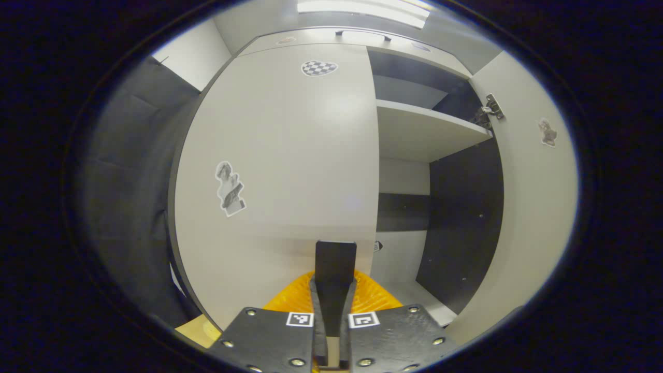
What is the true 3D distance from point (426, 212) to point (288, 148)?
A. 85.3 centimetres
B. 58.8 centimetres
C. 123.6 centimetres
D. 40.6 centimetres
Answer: D
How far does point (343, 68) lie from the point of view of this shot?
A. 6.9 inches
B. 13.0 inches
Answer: A
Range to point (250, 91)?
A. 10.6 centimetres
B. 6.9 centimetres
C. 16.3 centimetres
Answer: C
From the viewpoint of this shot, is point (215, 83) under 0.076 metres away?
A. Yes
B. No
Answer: B
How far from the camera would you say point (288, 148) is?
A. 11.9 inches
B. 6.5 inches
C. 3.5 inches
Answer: B
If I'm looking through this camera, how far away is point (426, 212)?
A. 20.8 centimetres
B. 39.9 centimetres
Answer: B
